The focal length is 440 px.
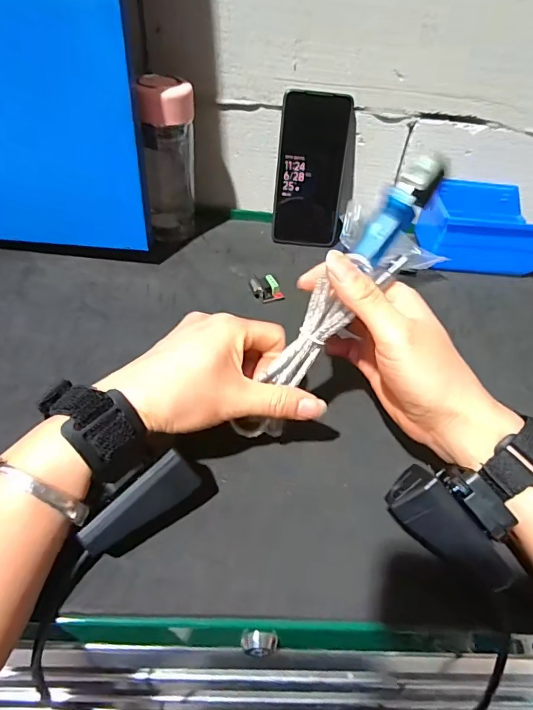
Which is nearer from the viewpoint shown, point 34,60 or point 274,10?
point 274,10

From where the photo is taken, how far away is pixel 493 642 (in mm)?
248

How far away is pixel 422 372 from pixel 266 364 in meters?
0.104

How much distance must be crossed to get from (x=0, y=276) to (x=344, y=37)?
42.0 centimetres

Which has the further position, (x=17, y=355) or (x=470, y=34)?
(x=470, y=34)

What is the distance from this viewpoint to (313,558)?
0.267 meters

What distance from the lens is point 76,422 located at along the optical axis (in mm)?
218

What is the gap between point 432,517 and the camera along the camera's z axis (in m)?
0.231

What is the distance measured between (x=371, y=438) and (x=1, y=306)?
0.346m

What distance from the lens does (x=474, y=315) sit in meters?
0.452

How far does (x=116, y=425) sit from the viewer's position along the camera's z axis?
225mm

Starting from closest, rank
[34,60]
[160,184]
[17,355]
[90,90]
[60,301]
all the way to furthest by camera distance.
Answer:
1. [17,355]
2. [60,301]
3. [160,184]
4. [34,60]
5. [90,90]

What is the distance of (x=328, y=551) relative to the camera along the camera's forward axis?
0.886 ft

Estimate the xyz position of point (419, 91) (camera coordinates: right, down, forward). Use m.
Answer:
(0.167, -0.287, 0.476)

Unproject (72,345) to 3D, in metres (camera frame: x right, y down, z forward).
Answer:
(-0.165, -0.008, 0.374)

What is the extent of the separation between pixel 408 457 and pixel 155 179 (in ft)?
1.205

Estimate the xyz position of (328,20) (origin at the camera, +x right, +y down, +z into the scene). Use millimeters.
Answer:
(61, -333, 435)

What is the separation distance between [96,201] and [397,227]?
69.3cm

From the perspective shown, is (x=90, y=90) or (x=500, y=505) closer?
(x=500, y=505)

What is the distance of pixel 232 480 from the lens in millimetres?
298

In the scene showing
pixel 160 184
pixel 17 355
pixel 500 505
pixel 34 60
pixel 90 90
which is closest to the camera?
pixel 500 505

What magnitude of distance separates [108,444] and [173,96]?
346 mm

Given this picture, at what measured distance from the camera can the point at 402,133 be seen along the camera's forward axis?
1.650 ft
